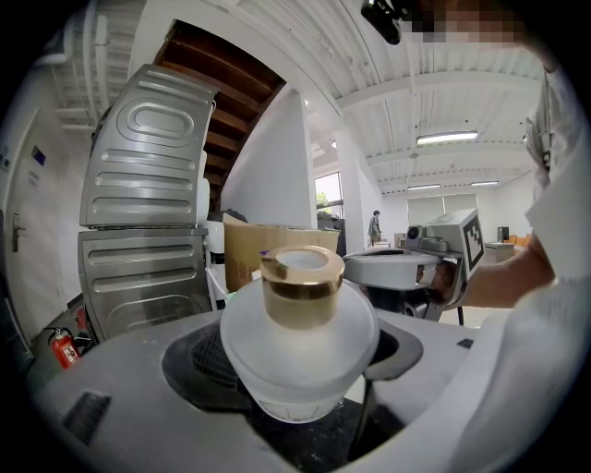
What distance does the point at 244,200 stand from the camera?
176.3 cm

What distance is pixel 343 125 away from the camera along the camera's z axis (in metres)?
1.689

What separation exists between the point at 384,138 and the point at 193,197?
339.3cm

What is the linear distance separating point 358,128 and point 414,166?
8.458 feet

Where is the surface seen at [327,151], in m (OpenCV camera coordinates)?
(0.752, -2.016, 2.994)

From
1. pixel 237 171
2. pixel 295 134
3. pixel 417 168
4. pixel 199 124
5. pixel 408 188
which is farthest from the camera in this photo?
pixel 408 188

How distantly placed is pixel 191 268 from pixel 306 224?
89.5 centimetres

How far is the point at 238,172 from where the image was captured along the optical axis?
1867mm

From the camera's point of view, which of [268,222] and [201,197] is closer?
[201,197]

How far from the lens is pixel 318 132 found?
228.6 centimetres

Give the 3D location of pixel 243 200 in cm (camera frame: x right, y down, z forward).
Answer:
(-70.9, -48.7, 177.9)

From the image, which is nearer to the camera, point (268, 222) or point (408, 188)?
point (268, 222)

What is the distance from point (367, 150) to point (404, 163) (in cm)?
138.2

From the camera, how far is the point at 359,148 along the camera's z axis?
97.88 inches

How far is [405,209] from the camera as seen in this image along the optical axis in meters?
4.694

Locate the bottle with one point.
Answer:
[297,346]

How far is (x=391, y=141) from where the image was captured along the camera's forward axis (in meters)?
2.283

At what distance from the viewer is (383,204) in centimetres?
515.4
